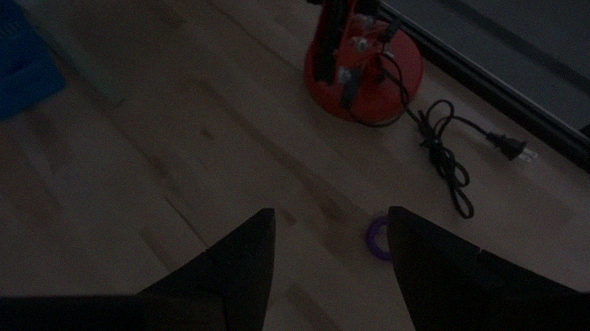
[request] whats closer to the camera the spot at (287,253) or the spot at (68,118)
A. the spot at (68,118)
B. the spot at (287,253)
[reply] B. the spot at (287,253)
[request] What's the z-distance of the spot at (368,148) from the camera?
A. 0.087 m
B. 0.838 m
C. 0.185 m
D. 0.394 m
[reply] D. 0.394 m
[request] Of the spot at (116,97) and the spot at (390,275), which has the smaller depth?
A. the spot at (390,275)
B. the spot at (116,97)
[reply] A. the spot at (390,275)
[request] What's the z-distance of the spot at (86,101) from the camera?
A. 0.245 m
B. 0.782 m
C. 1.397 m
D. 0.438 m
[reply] D. 0.438 m
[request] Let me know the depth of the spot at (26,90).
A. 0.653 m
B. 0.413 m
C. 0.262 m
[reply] B. 0.413 m
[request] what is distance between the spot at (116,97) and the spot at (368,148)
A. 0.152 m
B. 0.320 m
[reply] B. 0.320 m
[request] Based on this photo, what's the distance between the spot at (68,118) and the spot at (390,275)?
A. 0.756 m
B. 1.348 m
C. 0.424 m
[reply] C. 0.424 m
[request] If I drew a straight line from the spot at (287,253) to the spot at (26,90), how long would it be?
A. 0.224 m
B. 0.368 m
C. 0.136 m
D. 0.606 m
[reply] B. 0.368 m
